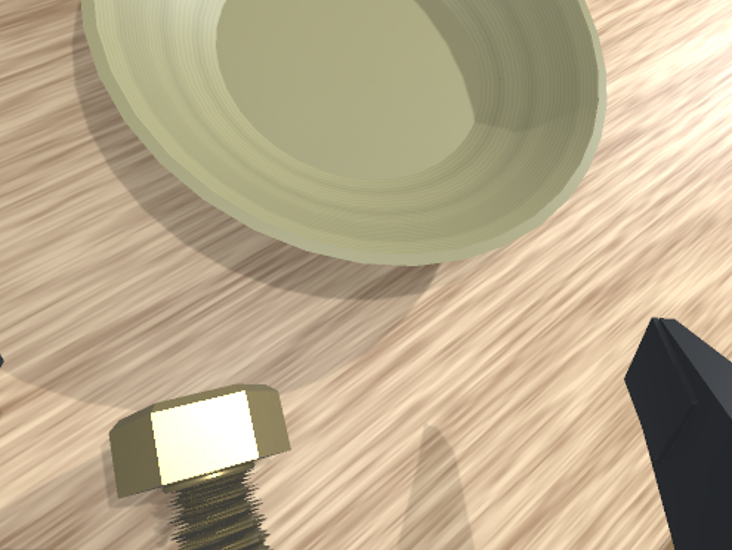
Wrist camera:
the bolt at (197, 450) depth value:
12 cm
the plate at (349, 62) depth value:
19 cm
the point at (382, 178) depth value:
18 cm
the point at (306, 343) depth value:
16 cm
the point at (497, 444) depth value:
17 cm
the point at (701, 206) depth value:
22 cm
